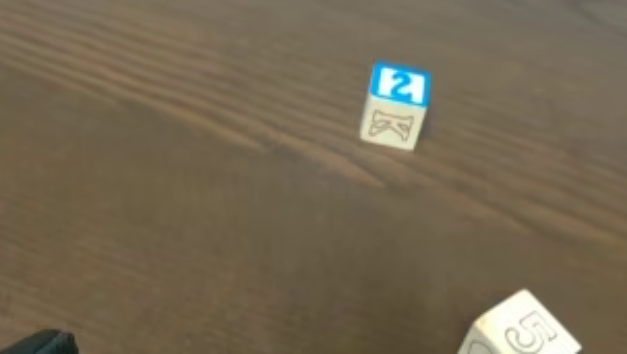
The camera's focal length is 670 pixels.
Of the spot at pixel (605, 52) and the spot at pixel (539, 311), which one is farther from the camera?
spot at pixel (605, 52)

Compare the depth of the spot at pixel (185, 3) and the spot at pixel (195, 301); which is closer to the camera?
spot at pixel (195, 301)

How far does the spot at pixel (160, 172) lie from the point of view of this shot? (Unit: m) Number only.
0.315

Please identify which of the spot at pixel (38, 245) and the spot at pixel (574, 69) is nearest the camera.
spot at pixel (38, 245)

